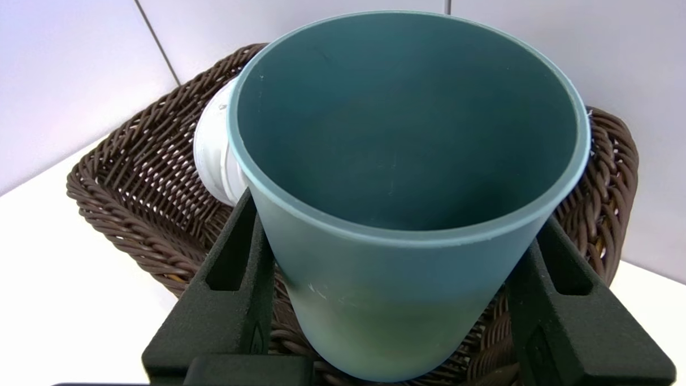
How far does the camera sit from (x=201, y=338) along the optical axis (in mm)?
69

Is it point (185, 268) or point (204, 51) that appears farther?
point (204, 51)

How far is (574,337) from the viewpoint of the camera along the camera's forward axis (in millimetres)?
67

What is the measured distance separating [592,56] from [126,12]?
476 mm

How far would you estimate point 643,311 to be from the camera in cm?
22.3

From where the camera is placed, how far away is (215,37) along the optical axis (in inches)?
15.75

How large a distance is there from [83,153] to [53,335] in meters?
0.253

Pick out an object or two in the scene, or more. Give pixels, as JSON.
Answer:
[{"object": "blue-grey plastic cup", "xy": [405, 175]}]

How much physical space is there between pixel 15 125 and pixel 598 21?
523mm

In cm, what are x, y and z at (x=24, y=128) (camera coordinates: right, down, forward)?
(-34.6, -7.0, 40.3)

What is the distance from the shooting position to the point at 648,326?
0.216m

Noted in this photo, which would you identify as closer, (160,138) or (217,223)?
(160,138)

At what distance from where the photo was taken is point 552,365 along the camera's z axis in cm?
7.3

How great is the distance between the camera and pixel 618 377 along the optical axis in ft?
0.200

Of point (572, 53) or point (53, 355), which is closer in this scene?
point (572, 53)

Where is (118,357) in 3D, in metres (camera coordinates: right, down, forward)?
(-0.154, 0.113, 0.252)

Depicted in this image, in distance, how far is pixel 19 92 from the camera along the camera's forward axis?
0.387 metres
